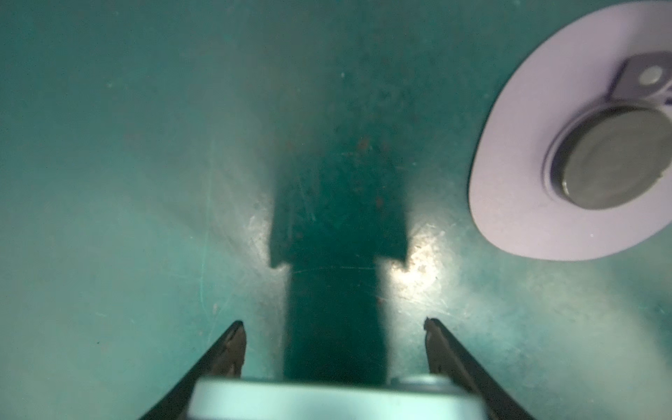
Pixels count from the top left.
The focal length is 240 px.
Q1. Determine the distance from the point at <434, 303> to the point at <405, 326>.
A: 1cm B: 2cm
A1. B

Q2. Find the depth of the point at <405, 326>.
A: 25cm B: 50cm C: 12cm D: 101cm
A2. C

Q3. the camera and the point at <374, 90> more than 4cm apart?
A: Yes B: No
A3. A

Q4. Estimate how far from the lens the point at <350, 329> is.
A: 61cm B: 132cm C: 13cm D: 28cm
A4. C

Q5. Say the depth of the point at <465, 292>.
A: 20cm B: 11cm C: 35cm
A5. B

Q6. what is distance between the point at <350, 329> and the point at <172, 255>
A: 6cm B: 10cm
A6. B

Q7. How far apart are the point at <374, 90> and the point at <304, 368> in real space, point to point?
A: 23cm B: 9cm C: 15cm
A7. C

